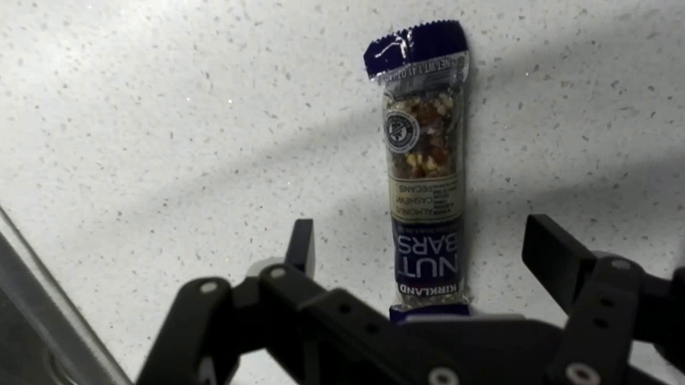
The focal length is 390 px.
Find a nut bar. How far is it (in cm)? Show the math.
Pixel: (426, 171)
Edge pixels: (414, 26), (434, 309)
Size in the image = sqrt((434 - 414)^2 + (309 - 26)^2) = 284 px
Actual size: about 14.3 cm
Distance = focal length * actual size / size in the image = 390 * 14.3 / 284 = 19.6 cm
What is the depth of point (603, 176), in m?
0.190
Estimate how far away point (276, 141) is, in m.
0.203
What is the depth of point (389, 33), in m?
0.178
